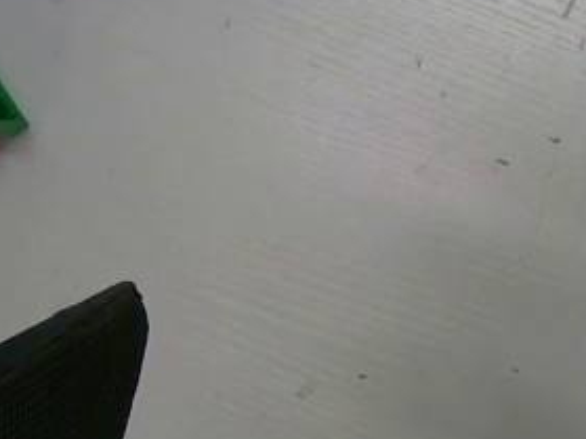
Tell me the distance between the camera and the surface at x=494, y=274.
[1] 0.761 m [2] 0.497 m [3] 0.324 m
[3] 0.324 m
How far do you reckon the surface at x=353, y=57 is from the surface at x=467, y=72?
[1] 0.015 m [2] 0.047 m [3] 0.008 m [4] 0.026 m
[2] 0.047 m
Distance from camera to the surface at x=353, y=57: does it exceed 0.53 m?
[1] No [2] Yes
[1] No
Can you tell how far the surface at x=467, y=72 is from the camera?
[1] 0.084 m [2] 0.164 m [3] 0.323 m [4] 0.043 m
[3] 0.323 m
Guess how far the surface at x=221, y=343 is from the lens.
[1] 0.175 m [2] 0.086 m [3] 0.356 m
[3] 0.356 m
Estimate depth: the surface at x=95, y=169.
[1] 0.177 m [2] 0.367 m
[2] 0.367 m
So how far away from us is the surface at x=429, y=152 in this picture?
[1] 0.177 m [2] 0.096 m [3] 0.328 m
[3] 0.328 m
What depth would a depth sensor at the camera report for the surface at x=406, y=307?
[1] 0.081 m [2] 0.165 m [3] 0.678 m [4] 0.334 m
[4] 0.334 m
